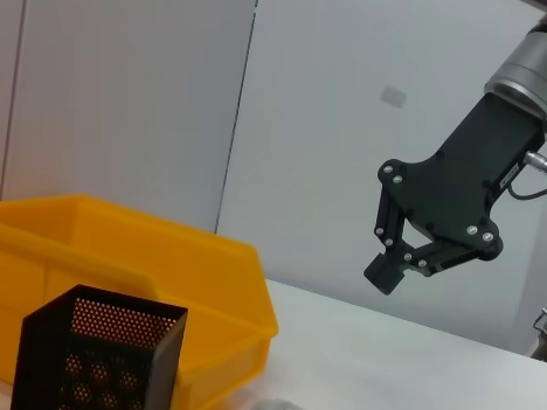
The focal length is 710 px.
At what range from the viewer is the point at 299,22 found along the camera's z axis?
2.984 ft

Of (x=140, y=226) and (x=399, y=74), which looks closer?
(x=140, y=226)

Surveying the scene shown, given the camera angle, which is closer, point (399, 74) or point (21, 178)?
point (21, 178)

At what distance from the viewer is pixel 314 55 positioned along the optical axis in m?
0.909

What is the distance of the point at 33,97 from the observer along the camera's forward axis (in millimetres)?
590

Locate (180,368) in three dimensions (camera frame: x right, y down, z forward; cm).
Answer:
(-5.9, 10.4, 45.6)

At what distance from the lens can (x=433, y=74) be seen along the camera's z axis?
86.5 centimetres

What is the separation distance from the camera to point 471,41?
2.777 ft

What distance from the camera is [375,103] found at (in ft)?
2.926

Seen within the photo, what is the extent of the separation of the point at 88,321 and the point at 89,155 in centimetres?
26.4

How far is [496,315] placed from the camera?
0.883 m

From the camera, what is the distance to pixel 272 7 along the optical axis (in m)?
0.918

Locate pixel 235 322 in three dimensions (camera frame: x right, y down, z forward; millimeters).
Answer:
(-30, 95, 575)

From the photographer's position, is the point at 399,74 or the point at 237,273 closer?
the point at 237,273

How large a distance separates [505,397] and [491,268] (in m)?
0.228

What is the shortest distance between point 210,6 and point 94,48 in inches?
8.37

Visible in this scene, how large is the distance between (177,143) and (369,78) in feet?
0.842
